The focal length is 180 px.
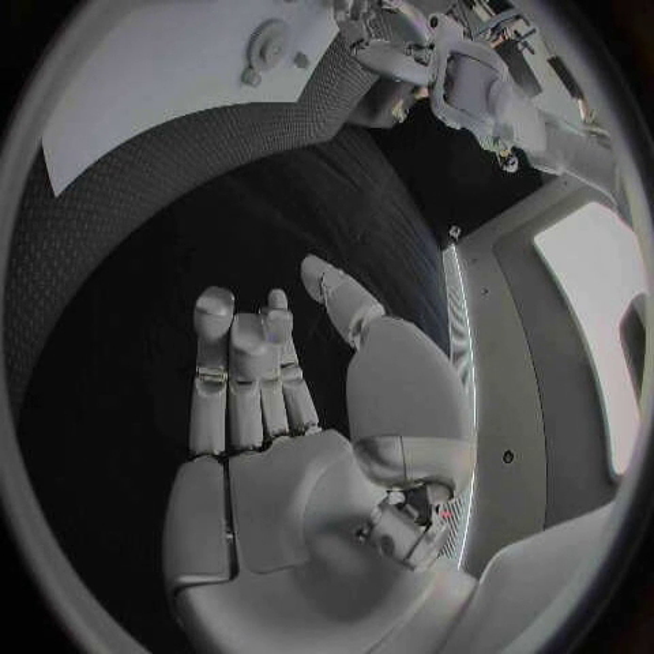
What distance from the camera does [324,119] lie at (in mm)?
404

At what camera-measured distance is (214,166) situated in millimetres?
220

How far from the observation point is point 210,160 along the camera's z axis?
0.658ft

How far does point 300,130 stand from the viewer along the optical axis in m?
0.362

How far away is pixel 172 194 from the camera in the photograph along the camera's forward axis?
0.178 meters

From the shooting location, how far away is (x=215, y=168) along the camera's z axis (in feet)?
0.742

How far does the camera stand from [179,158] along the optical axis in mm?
147
